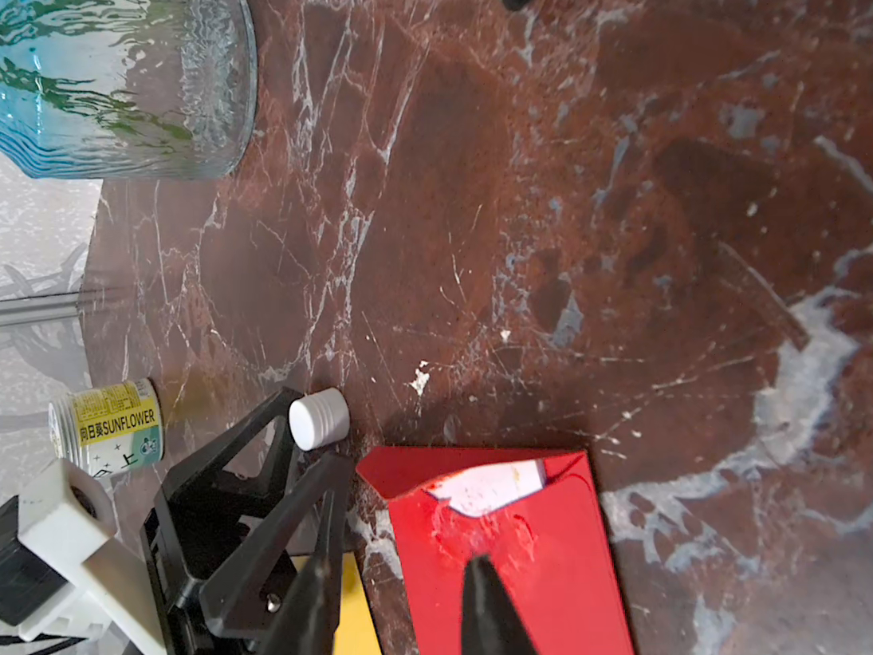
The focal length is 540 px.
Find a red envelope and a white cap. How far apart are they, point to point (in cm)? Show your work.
Red envelope: pixel (541, 538), depth ~ 18.1 cm
White cap: pixel (318, 416), depth ~ 26.3 cm
Offset across the image ~ 8.9 cm
Depth offset = 26.3 - 18.1 = 8.2 cm
Straight-line distance = sqrt(offset across the image**2 + depth offset**2) = sqrt(8.9**2 + 8.2**2) = 12.1 cm
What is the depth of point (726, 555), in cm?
14.1
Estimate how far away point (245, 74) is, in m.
0.309
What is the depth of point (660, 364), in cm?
15.0
